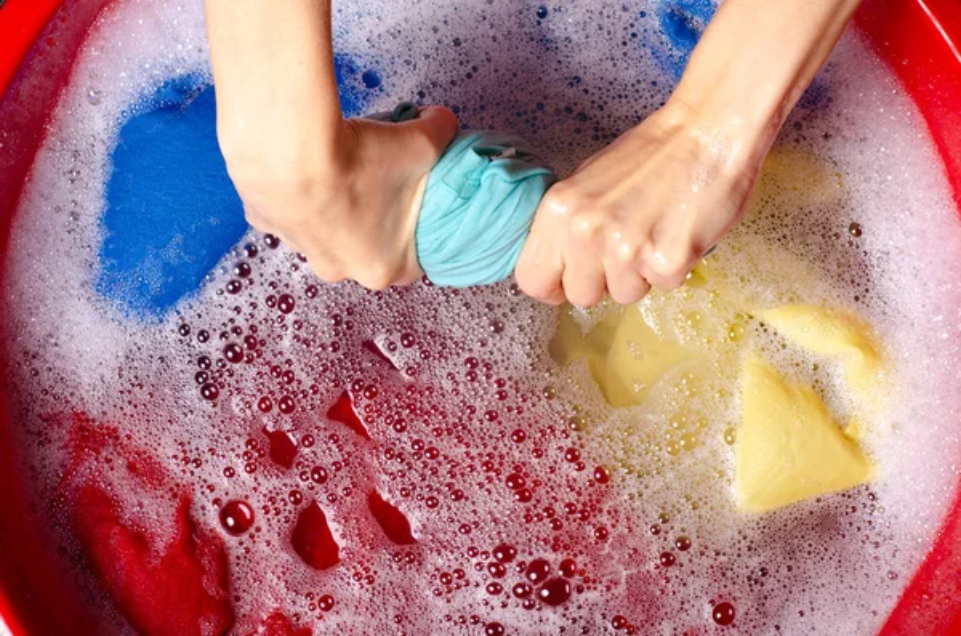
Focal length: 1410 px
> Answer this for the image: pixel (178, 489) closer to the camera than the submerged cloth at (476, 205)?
Nope.
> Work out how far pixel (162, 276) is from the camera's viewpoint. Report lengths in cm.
82.5
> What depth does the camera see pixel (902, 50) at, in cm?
80.7
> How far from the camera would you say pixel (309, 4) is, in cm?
60.3
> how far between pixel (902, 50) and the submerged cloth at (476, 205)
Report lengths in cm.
29.6
